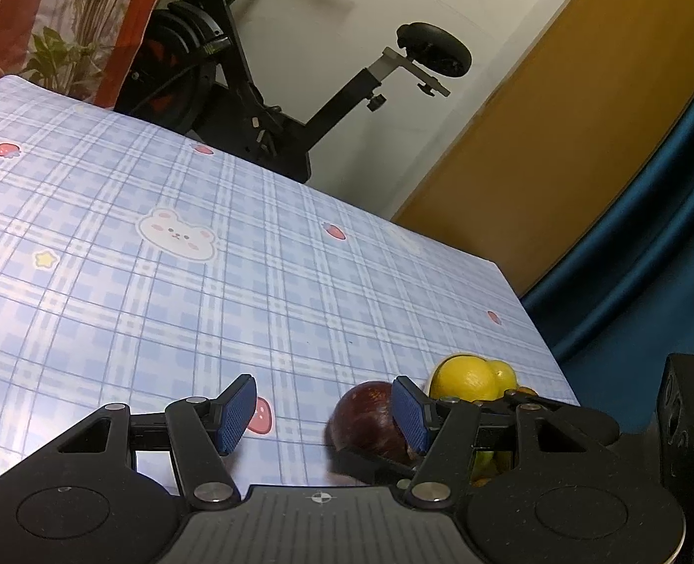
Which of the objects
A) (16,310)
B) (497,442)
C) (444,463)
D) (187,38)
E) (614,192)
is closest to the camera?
(444,463)

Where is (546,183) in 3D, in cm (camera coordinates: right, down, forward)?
(37.8, -18.7, 60.9)

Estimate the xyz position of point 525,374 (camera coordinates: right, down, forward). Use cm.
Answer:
(24.0, 12.1, 44.2)

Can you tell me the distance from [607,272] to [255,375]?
717mm

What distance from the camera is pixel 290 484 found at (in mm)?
178

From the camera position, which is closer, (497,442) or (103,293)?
(497,442)

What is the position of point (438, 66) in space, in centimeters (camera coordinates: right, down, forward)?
(23.9, -54.7, 80.6)

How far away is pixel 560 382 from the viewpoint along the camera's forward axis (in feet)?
1.64

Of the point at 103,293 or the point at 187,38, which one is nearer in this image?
the point at 103,293

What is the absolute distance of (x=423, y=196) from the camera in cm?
68.1

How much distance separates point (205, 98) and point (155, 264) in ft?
3.16

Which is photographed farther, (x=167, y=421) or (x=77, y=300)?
(x=77, y=300)

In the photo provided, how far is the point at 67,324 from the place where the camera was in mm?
160

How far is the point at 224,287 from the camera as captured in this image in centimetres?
25.5

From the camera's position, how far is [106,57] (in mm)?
694

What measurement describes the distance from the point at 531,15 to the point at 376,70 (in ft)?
2.20

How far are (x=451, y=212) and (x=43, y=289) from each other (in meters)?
0.66

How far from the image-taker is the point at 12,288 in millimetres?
147

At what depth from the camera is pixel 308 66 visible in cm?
111.5

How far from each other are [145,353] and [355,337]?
16.9 cm

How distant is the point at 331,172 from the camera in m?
1.30

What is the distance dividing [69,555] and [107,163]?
1.082ft

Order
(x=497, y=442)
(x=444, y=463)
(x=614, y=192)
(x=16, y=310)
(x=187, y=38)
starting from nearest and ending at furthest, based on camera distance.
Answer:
(x=444, y=463)
(x=497, y=442)
(x=16, y=310)
(x=614, y=192)
(x=187, y=38)
